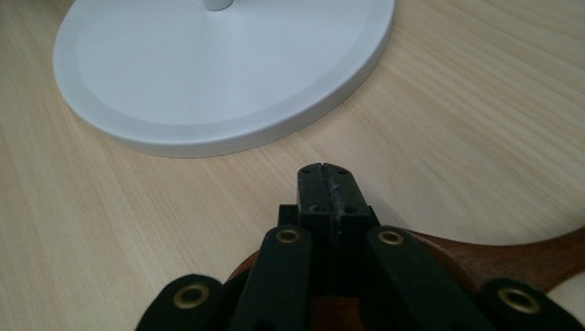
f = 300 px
Camera distance of point (x=47, y=168)? I need it in cm. Leave out the unit. 15.7
What distance is point (x=109, y=50) from the camera at? I need it in cm. Leave out the unit. 17.9
Say the depth of point (x=71, y=167). I need it in cm. Leave out the unit. 15.5
the depth at point (x=178, y=175)? I need it in cm. Leave out the unit. 14.4
